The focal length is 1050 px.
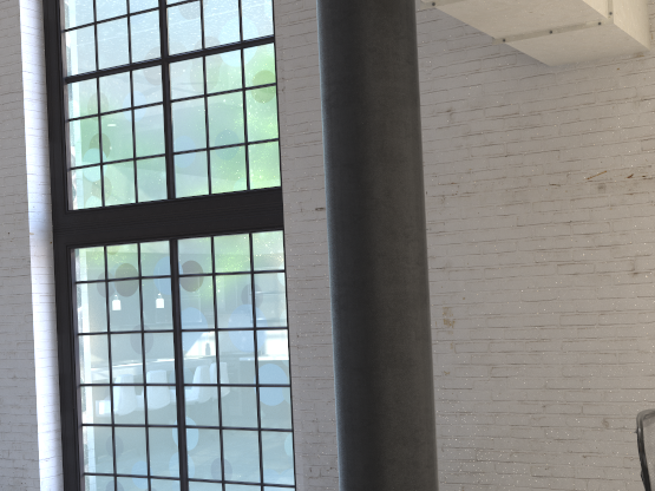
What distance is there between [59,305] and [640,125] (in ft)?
16.3

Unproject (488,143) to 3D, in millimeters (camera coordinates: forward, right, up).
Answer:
(6527, 996, 632)

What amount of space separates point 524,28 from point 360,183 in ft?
3.77

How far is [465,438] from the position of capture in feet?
21.5

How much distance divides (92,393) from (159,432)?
0.76 metres

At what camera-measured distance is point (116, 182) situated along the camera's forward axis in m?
8.49

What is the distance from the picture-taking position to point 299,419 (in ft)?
23.6

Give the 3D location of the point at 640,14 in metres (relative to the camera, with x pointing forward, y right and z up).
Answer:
(5.85, 1.73, 1.28)

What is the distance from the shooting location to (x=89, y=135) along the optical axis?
866 cm

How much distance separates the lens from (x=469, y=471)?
654cm

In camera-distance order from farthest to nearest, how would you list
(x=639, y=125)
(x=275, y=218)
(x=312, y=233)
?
(x=275, y=218) > (x=312, y=233) > (x=639, y=125)

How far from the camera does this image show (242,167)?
25.8 feet

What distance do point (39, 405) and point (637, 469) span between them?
190 inches

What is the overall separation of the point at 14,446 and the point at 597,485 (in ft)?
15.9

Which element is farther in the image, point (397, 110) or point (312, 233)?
point (312, 233)

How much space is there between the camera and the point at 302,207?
23.6ft

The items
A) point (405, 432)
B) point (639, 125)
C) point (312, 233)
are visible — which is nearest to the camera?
point (405, 432)

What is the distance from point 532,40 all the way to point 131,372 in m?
4.37

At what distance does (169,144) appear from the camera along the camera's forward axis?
26.9 feet

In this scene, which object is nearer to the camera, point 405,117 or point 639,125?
point 405,117

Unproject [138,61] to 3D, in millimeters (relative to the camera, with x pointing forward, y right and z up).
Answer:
(8390, -1505, 1461)

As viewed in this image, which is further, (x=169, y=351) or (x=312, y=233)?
(x=169, y=351)

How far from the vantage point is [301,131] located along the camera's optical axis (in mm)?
7222
